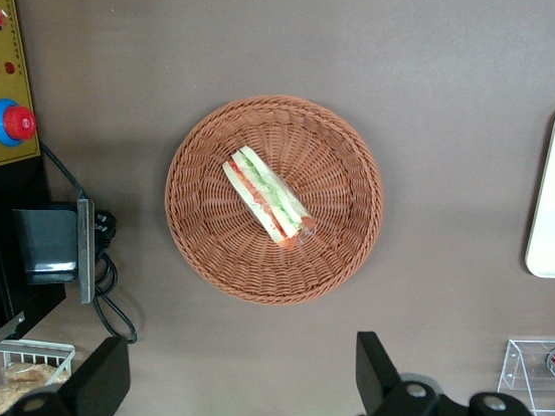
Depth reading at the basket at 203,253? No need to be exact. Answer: 57cm.
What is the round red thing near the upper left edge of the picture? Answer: It is a red push button with a blue base, mounted on a yellow panel.
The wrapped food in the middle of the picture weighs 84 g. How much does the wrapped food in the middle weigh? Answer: 84 g
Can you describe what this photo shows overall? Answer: A wrapped sandwich sits in a round woven basket on a plain grey surface, seen from above. On the left are a yellow panel with a red button, a black cable and a white slatted container holding something light brown. Dark gripper parts show along the bottom, with a white object and a clear container at the right.
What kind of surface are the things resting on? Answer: A plain grey surface
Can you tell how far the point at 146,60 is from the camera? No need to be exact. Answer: 53cm.
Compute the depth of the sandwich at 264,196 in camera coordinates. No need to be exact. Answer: 48cm.
